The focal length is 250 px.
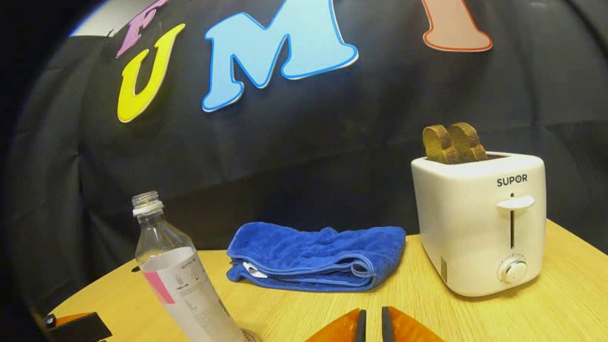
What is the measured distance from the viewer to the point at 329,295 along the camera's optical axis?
292 mm

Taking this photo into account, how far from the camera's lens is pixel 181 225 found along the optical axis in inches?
24.19

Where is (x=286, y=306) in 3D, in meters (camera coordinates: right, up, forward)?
(-0.035, -0.200, 0.286)

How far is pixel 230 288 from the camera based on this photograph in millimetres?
375

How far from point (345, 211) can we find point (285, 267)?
175 mm

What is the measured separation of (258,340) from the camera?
21.2 cm

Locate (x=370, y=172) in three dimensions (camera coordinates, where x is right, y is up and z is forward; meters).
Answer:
(0.122, -0.002, 0.443)

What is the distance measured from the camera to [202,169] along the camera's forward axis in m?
0.556

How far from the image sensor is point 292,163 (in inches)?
19.14

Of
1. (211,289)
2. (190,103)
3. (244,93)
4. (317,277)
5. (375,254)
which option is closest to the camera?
(211,289)

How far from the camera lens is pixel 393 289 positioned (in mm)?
263

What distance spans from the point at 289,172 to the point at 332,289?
0.270 meters

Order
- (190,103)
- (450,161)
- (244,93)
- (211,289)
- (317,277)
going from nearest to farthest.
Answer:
(211,289) < (450,161) < (317,277) < (244,93) < (190,103)

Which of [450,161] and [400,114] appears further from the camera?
[400,114]

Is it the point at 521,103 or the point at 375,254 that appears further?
the point at 521,103

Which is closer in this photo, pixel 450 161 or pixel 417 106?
pixel 450 161

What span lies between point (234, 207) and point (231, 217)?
3.2 centimetres

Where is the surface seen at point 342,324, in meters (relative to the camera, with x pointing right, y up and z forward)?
(0.015, -0.093, 0.108)

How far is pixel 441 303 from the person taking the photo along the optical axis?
0.204m

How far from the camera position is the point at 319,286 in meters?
0.316

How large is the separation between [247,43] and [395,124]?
0.390 m

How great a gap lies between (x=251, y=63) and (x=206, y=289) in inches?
18.81

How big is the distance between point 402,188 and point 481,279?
0.264 metres
